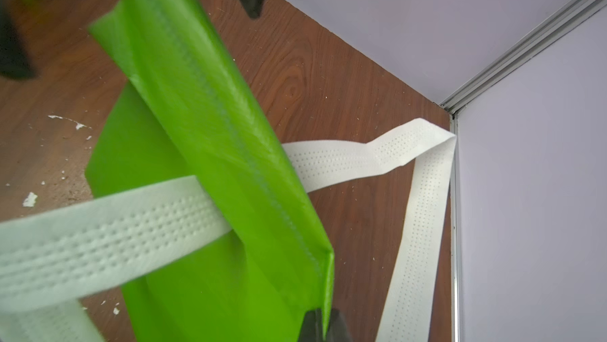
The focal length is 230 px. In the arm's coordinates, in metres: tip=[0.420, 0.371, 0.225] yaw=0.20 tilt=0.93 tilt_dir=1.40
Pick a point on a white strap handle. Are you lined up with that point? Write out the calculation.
White strap handle: at (51, 257)
Spot straight below the gripper: (312, 324)
Error right in the picture ≈ -0.081 m
Error up in the picture ≈ 0.018 m
Picture right, in the arm's axes = (cos(yaw), sin(yaw)) = (cos(0.20), sin(0.20)) = (0.980, 0.199)
Picture up, in the arm's axes = (-sin(yaw), cos(yaw)) = (-0.199, 0.980)
Move = error right · picture right + error up · picture up = -0.081 · (0.980, 0.199) + 0.018 · (-0.199, 0.980) = (-0.083, 0.002) m
Goal = tip + move = (0.420, 0.371) + (-0.083, 0.002) = (0.337, 0.373) m
Distance to move = √((-0.083)² + 0.002²) = 0.083 m
Lined up (within 0.02 m)? 0.083 ≥ 0.02, so no
